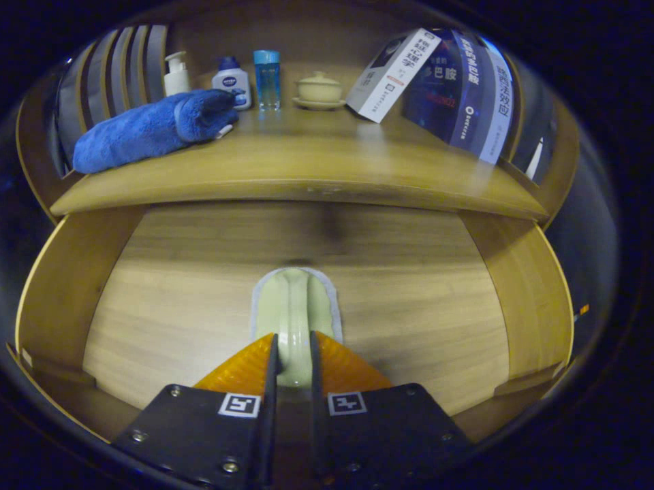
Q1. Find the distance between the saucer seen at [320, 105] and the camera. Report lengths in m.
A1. 0.274

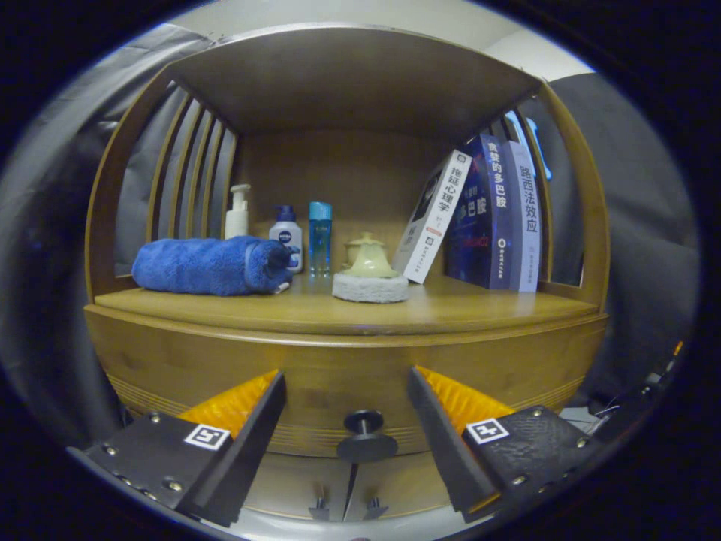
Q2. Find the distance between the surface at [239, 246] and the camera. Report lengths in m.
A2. 0.214

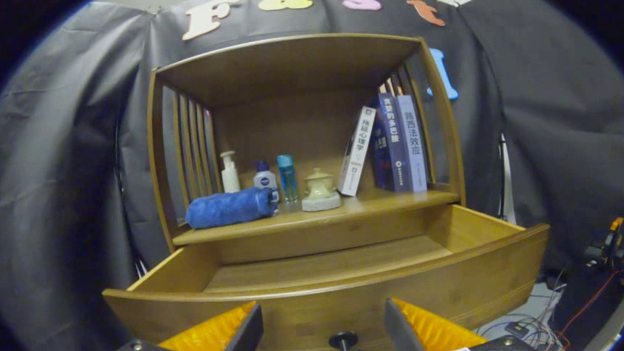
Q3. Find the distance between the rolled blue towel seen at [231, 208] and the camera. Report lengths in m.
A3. 0.415

